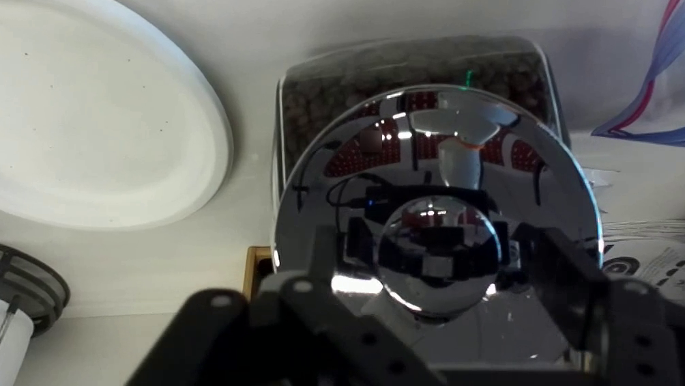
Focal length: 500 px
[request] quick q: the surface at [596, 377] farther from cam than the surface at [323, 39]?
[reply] no
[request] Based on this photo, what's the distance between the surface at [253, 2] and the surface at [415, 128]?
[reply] about 134 mm
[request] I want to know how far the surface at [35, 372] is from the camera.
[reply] about 529 mm
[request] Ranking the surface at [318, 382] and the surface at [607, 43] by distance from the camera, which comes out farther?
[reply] the surface at [607, 43]
